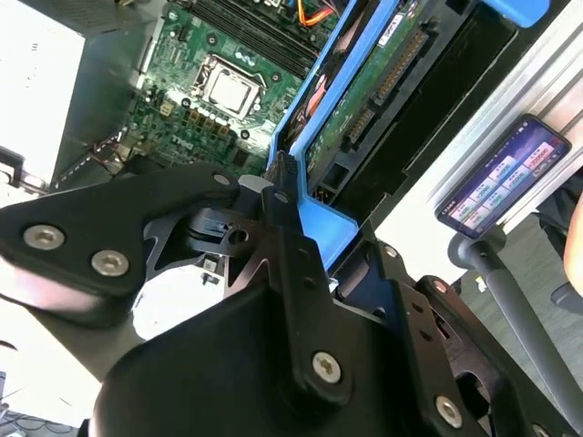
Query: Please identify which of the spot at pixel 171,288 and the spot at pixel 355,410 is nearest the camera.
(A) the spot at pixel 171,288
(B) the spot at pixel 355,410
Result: B
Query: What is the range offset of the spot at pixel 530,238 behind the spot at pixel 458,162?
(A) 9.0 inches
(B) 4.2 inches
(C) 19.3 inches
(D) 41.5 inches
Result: D
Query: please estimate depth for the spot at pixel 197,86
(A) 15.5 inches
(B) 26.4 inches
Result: A
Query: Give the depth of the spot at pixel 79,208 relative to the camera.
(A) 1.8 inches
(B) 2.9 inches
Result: B
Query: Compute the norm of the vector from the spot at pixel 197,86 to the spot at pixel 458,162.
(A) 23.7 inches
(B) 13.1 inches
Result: B
